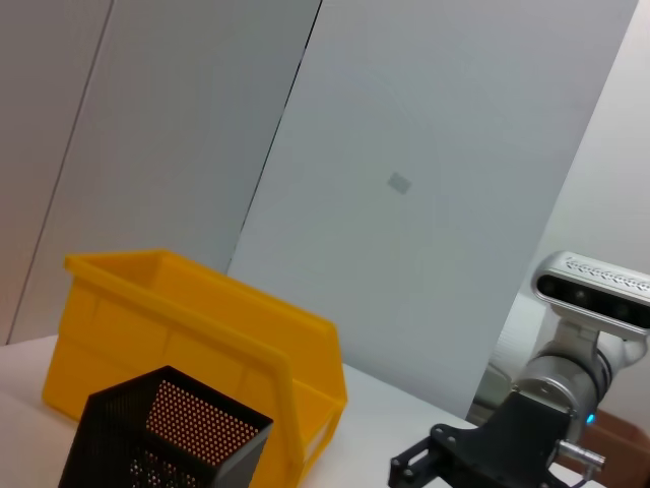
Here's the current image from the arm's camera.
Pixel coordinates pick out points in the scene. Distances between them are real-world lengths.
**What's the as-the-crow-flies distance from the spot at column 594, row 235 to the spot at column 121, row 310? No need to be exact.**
Estimated: 274 cm.

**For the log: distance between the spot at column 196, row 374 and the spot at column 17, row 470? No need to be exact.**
My estimate is 13 cm.

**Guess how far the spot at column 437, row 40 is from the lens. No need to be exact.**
Somewhere near 86 cm.

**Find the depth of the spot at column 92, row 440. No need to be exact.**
I'd estimate 29 cm.

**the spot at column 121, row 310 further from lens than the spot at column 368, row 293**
No.

